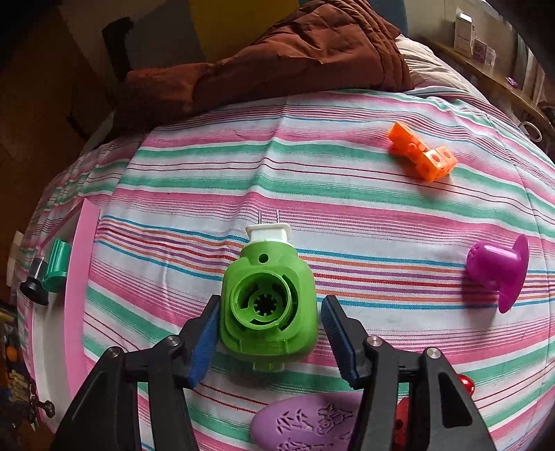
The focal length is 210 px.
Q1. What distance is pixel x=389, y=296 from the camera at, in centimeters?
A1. 11.5cm

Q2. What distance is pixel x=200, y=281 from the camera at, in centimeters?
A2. 14.1cm

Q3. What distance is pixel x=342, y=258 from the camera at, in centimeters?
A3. 13.2cm

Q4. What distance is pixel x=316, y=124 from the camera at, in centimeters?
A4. 19.2cm

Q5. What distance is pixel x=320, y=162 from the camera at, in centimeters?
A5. 16.9cm

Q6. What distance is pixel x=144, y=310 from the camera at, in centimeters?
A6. 13.9cm

